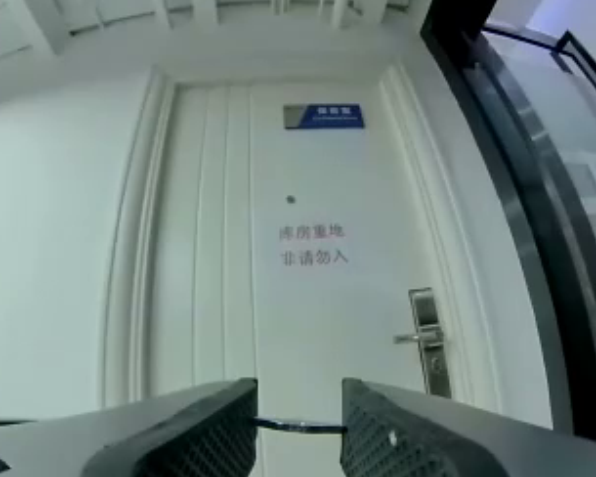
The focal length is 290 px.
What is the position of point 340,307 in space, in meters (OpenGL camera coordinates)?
(0.109, -0.175, -0.731)

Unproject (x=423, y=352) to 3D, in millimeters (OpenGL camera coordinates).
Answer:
(316, -288, -689)

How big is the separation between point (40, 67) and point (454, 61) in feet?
6.29

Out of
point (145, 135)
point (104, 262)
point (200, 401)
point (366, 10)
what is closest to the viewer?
point (200, 401)

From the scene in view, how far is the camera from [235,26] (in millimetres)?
1149

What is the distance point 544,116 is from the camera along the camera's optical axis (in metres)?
0.82

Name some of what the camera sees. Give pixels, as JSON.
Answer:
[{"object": "thin key", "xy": [298, 425]}]

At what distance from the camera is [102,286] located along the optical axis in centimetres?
66.3

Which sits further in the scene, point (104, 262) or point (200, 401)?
point (104, 262)

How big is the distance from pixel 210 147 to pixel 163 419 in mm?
935

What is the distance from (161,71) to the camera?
3.211 feet

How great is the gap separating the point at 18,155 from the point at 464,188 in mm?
1569

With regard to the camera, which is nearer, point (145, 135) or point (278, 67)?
point (145, 135)

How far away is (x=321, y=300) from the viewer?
2.415ft

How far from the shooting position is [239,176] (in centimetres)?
86.1

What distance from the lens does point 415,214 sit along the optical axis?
0.85 m

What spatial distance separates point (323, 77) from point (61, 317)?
3.806ft

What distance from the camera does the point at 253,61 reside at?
3.401 ft
